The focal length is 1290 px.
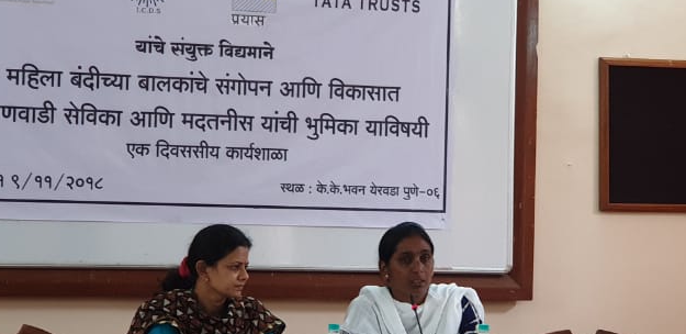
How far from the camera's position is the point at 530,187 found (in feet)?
15.7

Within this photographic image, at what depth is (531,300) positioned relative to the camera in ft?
15.7

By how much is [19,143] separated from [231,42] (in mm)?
818

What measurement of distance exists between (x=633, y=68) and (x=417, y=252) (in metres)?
1.48

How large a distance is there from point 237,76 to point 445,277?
1056 mm

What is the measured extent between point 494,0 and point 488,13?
0.05m

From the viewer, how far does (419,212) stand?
15.5 feet

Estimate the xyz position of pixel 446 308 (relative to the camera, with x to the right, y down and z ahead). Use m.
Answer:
(0.32, 0.44, 3.97)

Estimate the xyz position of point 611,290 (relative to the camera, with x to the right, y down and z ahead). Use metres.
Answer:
(1.03, 0.47, 4.89)

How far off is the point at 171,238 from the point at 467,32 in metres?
1.33

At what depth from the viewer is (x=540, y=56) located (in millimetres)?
4867

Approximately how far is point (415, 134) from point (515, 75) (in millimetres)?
446

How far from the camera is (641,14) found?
16.2ft

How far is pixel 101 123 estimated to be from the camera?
14.9ft

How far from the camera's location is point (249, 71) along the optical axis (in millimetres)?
4644

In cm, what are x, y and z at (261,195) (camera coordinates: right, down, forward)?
(-29, 10, 462)

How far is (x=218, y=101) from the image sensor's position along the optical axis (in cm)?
462

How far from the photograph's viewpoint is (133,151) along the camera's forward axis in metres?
4.55
